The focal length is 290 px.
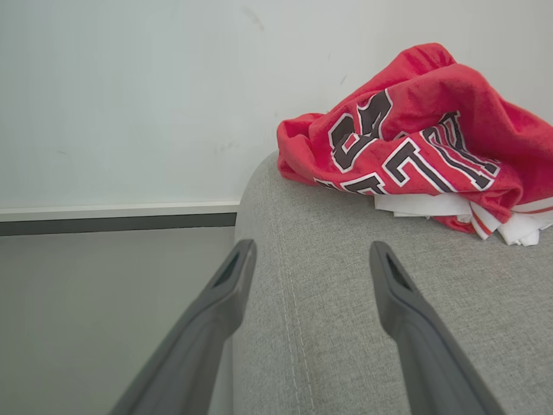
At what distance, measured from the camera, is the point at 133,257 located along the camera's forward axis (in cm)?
64.1

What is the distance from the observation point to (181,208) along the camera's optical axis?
66.4cm

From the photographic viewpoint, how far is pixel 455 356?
5.6cm

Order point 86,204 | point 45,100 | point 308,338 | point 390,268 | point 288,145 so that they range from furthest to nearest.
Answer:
point 86,204, point 45,100, point 288,145, point 308,338, point 390,268

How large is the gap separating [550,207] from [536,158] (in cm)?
3.9

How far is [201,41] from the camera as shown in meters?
0.490

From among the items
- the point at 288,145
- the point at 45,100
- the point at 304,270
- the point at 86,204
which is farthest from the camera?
the point at 86,204

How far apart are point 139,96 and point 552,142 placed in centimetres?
56.6

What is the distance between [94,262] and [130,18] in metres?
0.448

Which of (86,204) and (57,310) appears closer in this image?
(57,310)

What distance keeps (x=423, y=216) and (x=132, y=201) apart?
1.992ft

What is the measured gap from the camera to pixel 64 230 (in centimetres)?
67.7

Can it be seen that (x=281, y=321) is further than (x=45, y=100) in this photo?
No

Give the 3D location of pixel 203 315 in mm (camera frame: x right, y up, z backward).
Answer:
(-19, -29, -77)

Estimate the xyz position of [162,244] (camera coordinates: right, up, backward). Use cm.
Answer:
(-25.0, -8.4, -67.4)

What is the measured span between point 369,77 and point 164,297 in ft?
1.853

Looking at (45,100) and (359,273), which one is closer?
(359,273)

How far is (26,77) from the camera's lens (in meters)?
0.500

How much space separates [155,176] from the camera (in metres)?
0.624

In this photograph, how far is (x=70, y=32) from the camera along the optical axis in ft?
1.543

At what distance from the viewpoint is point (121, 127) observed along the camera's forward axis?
0.561 metres

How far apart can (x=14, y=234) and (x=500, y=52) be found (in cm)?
106.2

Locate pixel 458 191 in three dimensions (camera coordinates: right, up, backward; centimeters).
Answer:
(11.3, 1.1, -16.9)
